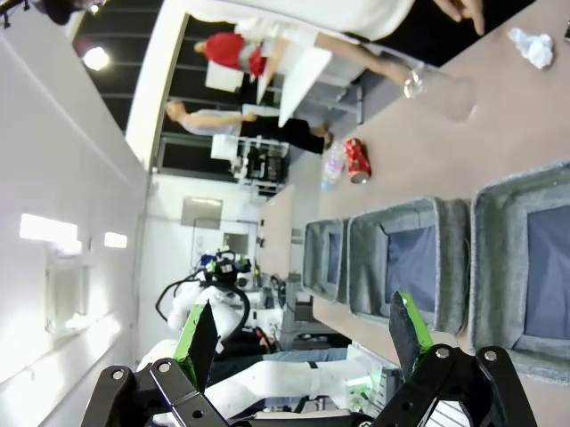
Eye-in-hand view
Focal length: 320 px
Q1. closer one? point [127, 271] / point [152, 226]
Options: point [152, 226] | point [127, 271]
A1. point [127, 271]

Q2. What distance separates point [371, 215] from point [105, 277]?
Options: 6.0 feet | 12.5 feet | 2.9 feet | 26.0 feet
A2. 12.5 feet

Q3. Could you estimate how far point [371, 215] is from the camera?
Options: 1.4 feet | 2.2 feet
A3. 2.2 feet

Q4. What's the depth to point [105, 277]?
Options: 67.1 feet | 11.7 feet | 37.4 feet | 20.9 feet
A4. 11.7 feet

